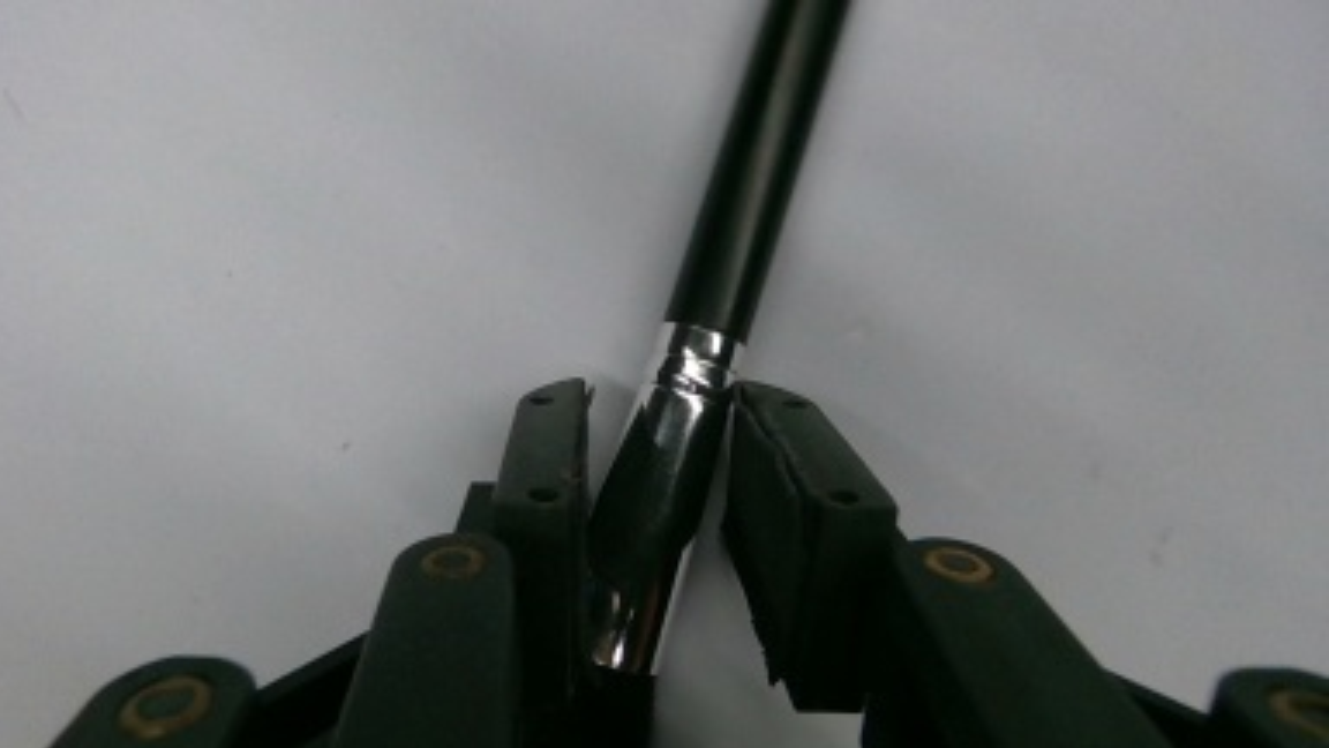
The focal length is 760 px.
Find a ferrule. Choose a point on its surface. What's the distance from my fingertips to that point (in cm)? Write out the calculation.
Where the fingertips would meet: at (653, 459), depth ≈ 11.2 cm
Ferrule: at (676, 455), depth ≈ 9.0 cm
Forward = object depth − fingertip depth = 9.0 − 11.2 = -2.2 cm
Right of the fingertips ≈ 0.1 cm
Down from the fingertips ≈ -0.2 cm
Distance = √(forward² + right² + down²) = √((-2.2)² + 0.1² + (-0.2)²) = 2.2 cm
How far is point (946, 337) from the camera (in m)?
0.111
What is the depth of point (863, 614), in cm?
7.2
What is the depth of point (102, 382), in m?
0.112
